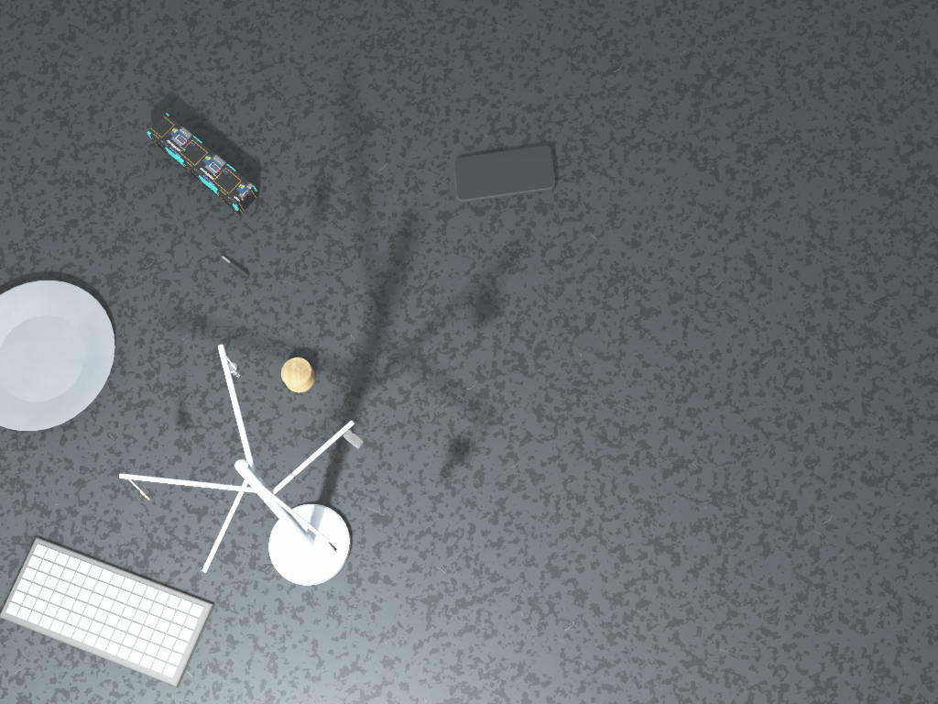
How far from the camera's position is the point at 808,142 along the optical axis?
10.831 ft

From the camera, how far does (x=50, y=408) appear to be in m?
3.339

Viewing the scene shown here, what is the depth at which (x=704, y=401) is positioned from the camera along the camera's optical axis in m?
3.185

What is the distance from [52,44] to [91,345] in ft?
1.797

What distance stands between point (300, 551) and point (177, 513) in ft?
0.683

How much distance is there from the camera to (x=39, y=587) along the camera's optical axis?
323.2 cm

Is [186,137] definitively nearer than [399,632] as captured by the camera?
No

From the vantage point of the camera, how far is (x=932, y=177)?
3249mm

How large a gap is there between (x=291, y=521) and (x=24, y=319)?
63.2 cm

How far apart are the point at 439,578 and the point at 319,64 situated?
87.8 cm

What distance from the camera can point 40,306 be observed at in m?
3.404

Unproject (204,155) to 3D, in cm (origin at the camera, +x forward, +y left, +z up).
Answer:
(341.7, 41.6, 30.9)

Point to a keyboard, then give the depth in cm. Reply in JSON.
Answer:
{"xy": [107, 611], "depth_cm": 320.5}

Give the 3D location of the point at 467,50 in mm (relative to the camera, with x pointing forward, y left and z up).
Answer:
(3450, 2, 478)

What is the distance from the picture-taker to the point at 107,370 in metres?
3.334

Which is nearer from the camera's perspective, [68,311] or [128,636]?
[128,636]

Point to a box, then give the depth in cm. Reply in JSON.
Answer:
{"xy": [203, 163], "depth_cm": 341.2}

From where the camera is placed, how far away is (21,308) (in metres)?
3.406
